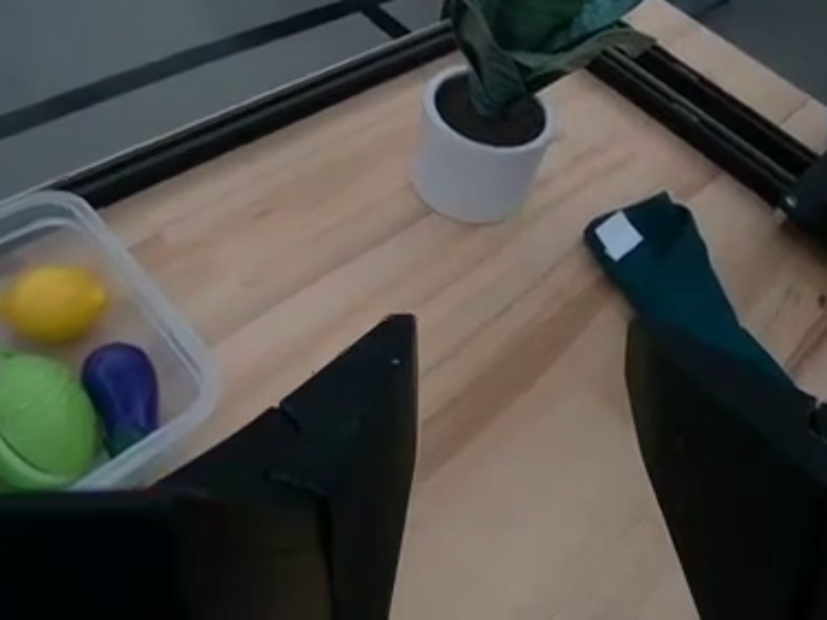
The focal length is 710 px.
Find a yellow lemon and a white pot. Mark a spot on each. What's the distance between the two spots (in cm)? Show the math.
Yellow lemon: pixel (51, 302), depth ≈ 38.5 cm
White pot: pixel (471, 179), depth ≈ 50.3 cm
Offset across the image ≈ 24.2 cm
Depth offset = 50.3 - 38.5 = 11.8 cm
Total distance = √(offset across the image² + depth offset²) = √(24.2² + 11.8²) = 26.9 cm
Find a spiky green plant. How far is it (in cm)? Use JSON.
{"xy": [535, 16], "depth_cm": 42.7}
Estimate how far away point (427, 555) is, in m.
0.377
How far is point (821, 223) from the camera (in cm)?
58.4
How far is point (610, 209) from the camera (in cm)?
57.8
